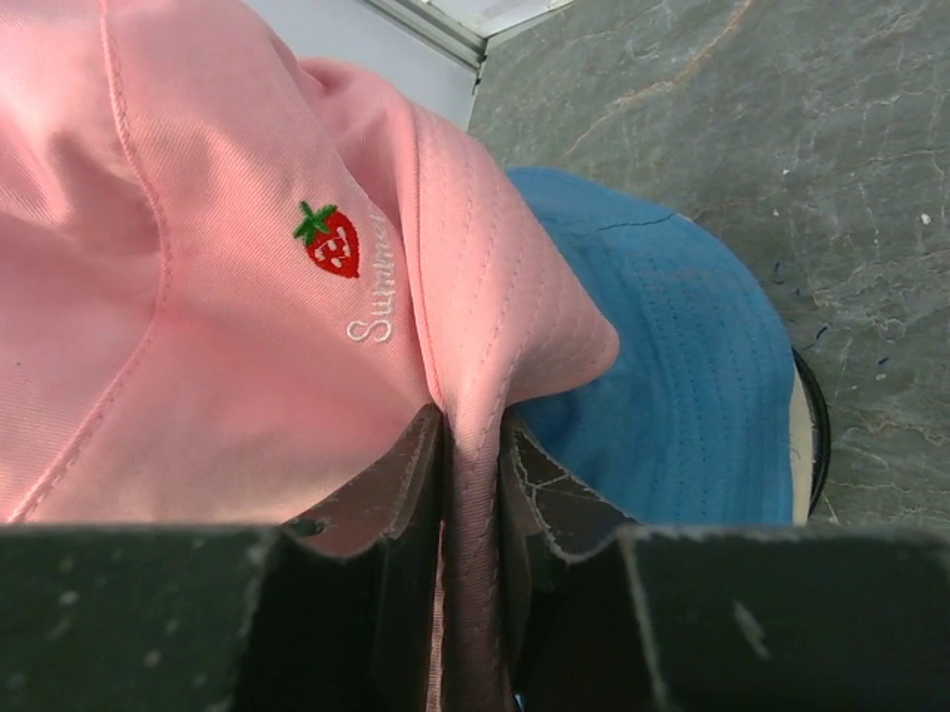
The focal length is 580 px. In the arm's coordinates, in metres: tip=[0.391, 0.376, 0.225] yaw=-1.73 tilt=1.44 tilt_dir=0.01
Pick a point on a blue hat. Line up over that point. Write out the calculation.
Blue hat: at (677, 436)
Going straight down, the gripper lands at: (581, 453)
Error right in the picture ~ 0.006 m
Error up in the picture ~ 0.012 m
Picture right, in the arm's axes = (cos(yaw), sin(yaw)) = (cos(-1.73), sin(-1.73)) = (-0.159, -0.987)
Picture up, in the arm's axes = (-sin(yaw), cos(yaw)) = (0.987, -0.159)
Move = error right * picture right + error up * picture up = 0.006 * (-0.159, -0.987) + 0.012 * (0.987, -0.159) = (0.011, -0.008) m
Goal = tip + move = (0.391, 0.376) + (0.011, -0.008) = (0.402, 0.368) m
Length of the move = sqrt(0.011**2 + (-0.008)**2) = 0.014 m
Lined up before the move (within 0.02 m)? 0.014 < 0.02, so yes
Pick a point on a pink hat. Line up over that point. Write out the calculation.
Pink hat: at (261, 260)
Going straight down, the gripper lands at: (581, 453)
Error right in the picture ~ -0.012 m
Error up in the picture ~ 0.033 m
Picture right, in the arm's axes = (cos(yaw), sin(yaw)) = (cos(-1.73), sin(-1.73)) = (-0.159, -0.987)
Picture up, in the arm's axes = (-sin(yaw), cos(yaw)) = (0.987, -0.159)
Move = error right * picture right + error up * picture up = -0.012 * (-0.159, -0.987) + 0.033 * (0.987, -0.159) = (0.034, 0.007) m
Goal = tip + move = (0.391, 0.376) + (0.034, 0.007) = (0.425, 0.383) m
Length of the move = sqrt(0.034**2 + 0.007**2) = 0.035 m
Lined up before the move (within 0.02 m)? 0.035 >= 0.02, so no
